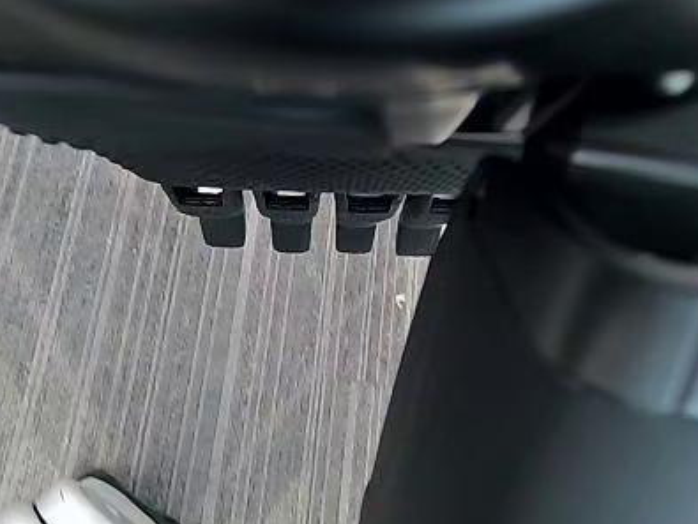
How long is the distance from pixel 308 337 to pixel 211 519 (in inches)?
9.95

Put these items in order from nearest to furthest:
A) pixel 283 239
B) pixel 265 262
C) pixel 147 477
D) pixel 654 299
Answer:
1. pixel 654 299
2. pixel 283 239
3. pixel 147 477
4. pixel 265 262

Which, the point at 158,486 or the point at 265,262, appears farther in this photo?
the point at 265,262

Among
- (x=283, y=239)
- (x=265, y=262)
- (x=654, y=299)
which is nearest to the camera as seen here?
(x=654, y=299)

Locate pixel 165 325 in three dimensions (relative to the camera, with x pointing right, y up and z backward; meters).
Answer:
(-0.221, -0.076, -0.622)

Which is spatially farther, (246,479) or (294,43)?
(246,479)

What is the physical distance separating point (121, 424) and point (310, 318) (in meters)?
0.270

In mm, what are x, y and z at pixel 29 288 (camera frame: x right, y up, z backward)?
(-350, -29, -563)

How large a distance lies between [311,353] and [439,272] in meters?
0.653

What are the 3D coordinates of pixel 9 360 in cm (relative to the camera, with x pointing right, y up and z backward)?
(-35.8, -10.4, -53.7)

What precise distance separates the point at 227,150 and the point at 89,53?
21 mm

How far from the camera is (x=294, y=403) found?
67.4 cm

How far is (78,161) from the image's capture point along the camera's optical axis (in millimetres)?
622

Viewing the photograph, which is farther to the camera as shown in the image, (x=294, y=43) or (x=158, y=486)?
(x=158, y=486)

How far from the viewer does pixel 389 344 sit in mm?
765

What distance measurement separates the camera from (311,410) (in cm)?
68.4

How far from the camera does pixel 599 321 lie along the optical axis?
0.047 metres

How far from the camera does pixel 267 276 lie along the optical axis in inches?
27.56

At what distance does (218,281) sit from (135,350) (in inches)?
5.19

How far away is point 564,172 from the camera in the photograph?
0.176 feet

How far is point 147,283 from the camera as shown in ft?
2.047

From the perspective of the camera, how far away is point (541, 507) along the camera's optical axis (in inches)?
1.91
